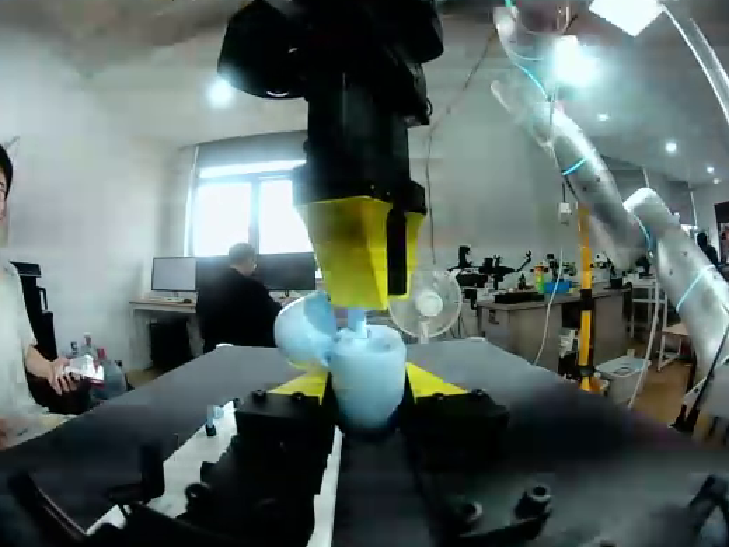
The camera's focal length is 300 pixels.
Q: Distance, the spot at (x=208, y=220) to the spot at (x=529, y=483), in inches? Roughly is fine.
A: 134 inches
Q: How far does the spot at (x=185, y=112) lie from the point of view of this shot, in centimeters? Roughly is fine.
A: 209 centimeters
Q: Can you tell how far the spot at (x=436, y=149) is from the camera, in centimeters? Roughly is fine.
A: 283 centimeters
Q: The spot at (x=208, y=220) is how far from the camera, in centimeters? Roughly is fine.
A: 292 centimeters
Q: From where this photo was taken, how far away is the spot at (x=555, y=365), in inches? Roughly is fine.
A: 56 inches
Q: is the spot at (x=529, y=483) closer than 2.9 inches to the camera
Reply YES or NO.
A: NO
